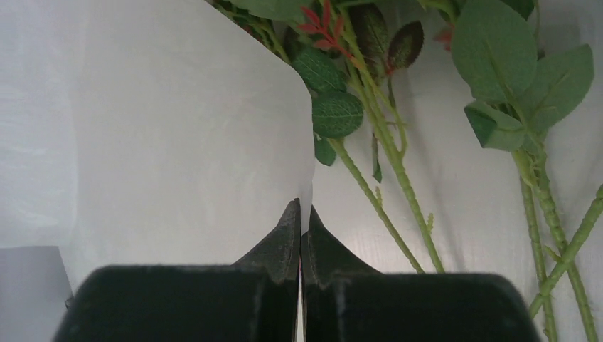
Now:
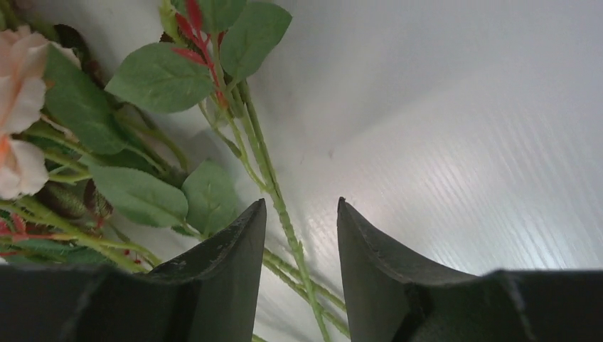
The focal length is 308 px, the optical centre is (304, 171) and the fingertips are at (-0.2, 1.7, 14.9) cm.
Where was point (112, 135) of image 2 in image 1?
out of view
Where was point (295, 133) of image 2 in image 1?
out of view
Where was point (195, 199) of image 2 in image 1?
[538, 84]
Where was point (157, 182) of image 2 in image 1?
[521, 42]
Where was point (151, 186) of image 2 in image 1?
[512, 43]
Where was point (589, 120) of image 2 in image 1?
out of view
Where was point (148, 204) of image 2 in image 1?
[488, 63]
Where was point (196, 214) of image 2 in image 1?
[526, 102]
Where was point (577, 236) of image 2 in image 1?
out of view
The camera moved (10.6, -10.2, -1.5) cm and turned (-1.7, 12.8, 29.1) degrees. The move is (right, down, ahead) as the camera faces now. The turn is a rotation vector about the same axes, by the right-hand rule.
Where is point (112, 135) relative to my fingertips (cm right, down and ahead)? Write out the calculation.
Same point in image 1: out of view, so can't triangulate
Depth by eye ≈ 15.5 cm
Right of the camera = (x − centre x) × depth ÷ focal length = (112 − 304) × 15.5 ÷ 308 = -9.7 cm
Down from the camera = (y − centre y) × depth ÷ focal length = (135 − 171) × 15.5 ÷ 308 = -1.8 cm
From the fingertips = (right, down, depth) − fingertips = (-9.7, -1.8, 15.5) − (-0.2, 1.7, 14.9) = (-9.5, -3.5, 0.6) cm
If I closed now, would that point be between the fingertips? no
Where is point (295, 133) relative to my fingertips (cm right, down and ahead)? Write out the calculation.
Same point in image 1: out of view, so can't triangulate
Depth by eye ≈ 17.1 cm
Right of the camera = (x − centre x) × depth ÷ focal length = (295 − 304) × 17.1 ÷ 308 = -0.5 cm
Down from the camera = (y − centre y) × depth ÷ focal length = (133 − 171) × 17.1 ÷ 308 = -2.1 cm
From the fingertips = (right, down, depth) − fingertips = (-0.5, -2.1, 17.1) − (-0.2, 1.7, 14.9) = (-0.3, -3.8, 2.2) cm
If I closed now, would that point be between the fingertips? no
